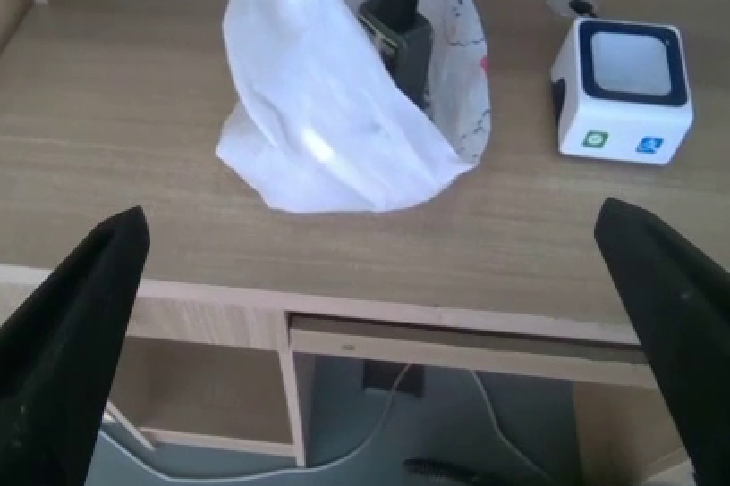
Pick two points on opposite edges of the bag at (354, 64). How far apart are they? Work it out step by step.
True size ≈ 21.2 cm
Edges: (229, 64), (485, 64)
Apparent size = 485 − 229 = 256 px
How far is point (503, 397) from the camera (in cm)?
109.3
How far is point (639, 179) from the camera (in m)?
0.496
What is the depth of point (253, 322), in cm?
51.3
